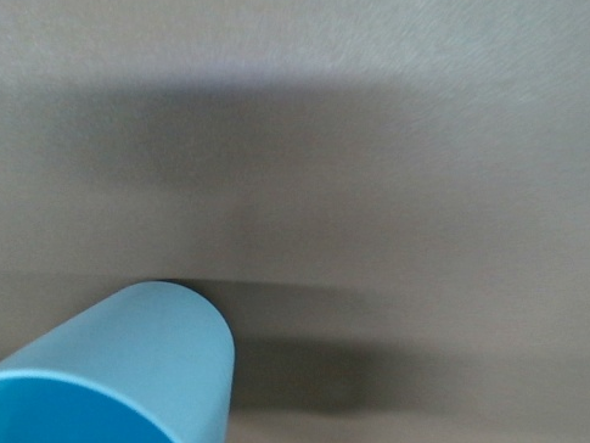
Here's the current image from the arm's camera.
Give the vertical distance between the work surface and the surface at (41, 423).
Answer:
~4.4 centimetres
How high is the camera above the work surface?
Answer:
~17.2 centimetres
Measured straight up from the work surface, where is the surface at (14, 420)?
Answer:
~5.2 centimetres
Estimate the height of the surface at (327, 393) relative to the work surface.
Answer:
~0.0 centimetres
